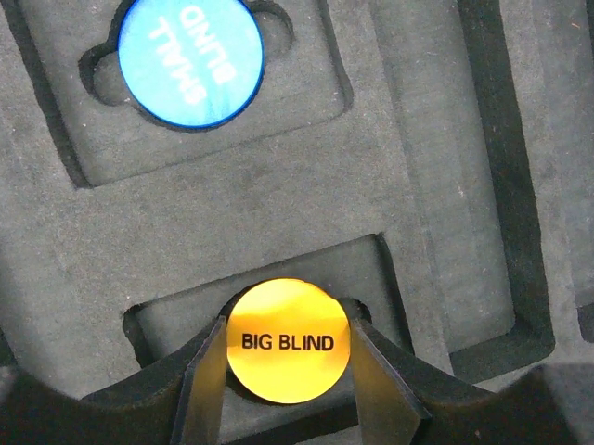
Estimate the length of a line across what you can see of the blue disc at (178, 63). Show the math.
True size ≈ 4.8 cm
Edge pixels: (120, 63), (264, 63)
Apparent size = 264 - 120 = 144 px
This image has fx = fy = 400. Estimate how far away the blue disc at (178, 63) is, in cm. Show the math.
Distance = focal length * true size / apparent size = 400 * 4.8 / 144 = 13.3 cm
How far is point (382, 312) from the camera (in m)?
0.153
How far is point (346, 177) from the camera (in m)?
0.131
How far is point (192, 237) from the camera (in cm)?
12.9
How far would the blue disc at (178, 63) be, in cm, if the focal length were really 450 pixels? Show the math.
Distance = focal length * true size / apparent size = 450 * 4.8 / 144 = 15.0 cm
